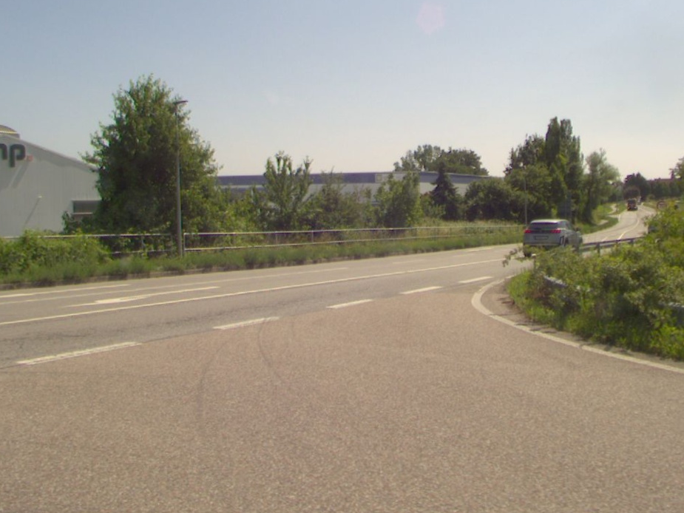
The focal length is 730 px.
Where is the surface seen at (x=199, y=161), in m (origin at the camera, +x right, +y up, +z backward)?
(-5.95, 3.81, -30.13)

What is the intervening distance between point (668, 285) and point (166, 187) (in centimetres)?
2368

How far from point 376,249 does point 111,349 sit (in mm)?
27307

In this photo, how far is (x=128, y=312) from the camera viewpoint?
12.6 m

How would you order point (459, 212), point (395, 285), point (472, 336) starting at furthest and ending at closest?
point (459, 212)
point (395, 285)
point (472, 336)

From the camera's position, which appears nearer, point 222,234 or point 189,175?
point 189,175

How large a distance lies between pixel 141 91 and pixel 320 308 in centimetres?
1801

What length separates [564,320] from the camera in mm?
10574

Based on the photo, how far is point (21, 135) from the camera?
57.8 m

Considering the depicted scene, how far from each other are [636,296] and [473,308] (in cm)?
438

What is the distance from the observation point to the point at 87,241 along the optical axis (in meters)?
24.4

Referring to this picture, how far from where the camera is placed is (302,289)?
16.9 meters

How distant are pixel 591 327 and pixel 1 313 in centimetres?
962

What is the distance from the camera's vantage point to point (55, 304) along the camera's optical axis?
1401 cm

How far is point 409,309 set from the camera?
12.8 meters

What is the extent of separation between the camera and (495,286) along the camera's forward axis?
17.2 meters

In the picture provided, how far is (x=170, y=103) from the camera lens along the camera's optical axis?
92.4 feet

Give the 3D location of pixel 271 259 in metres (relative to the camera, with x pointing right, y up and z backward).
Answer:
(-2.73, -0.09, -28.25)

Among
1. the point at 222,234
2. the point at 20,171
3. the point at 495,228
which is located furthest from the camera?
the point at 495,228

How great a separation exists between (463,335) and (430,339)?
54 centimetres

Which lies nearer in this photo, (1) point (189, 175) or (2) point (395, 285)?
(2) point (395, 285)

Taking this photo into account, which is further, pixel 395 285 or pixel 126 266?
pixel 126 266

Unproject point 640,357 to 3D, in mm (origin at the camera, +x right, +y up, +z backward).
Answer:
(3289, -1065, -8041)
